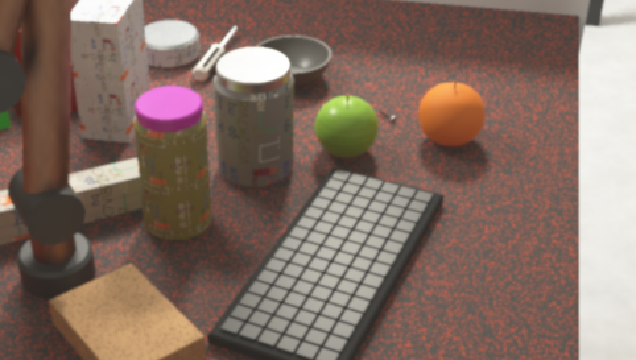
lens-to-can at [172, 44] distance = 135 centimeters.
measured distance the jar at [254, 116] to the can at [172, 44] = 32 centimeters.
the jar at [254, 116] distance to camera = 108 centimeters.
